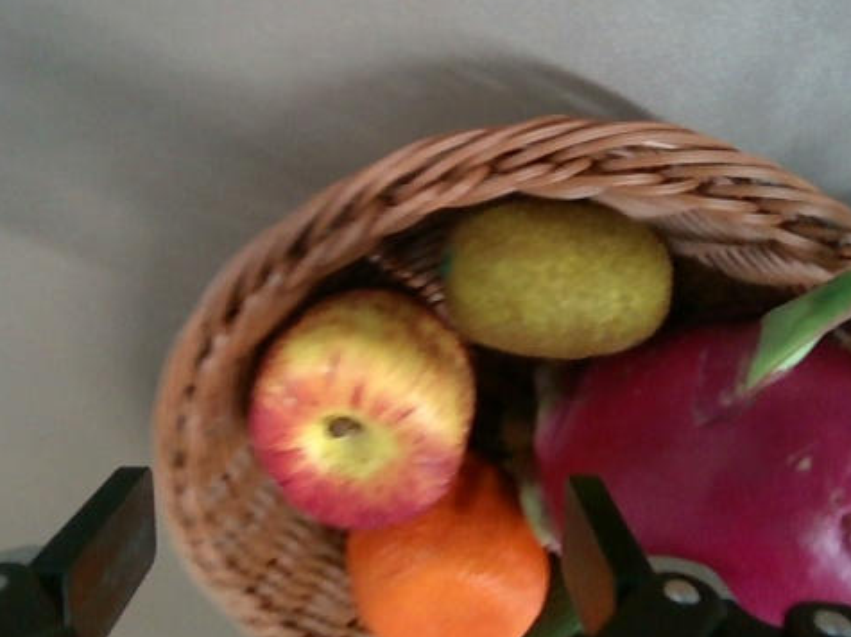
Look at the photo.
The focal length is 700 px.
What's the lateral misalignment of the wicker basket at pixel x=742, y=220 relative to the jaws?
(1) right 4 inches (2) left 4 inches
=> 1
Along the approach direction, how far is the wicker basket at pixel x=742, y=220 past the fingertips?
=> 1 inch
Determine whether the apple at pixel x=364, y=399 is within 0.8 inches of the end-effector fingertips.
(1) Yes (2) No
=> 2
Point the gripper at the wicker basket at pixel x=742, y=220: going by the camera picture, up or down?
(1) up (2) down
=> 1
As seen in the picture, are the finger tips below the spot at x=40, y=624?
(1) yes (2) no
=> 2
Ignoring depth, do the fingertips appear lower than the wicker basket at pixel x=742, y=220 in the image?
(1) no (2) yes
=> 2
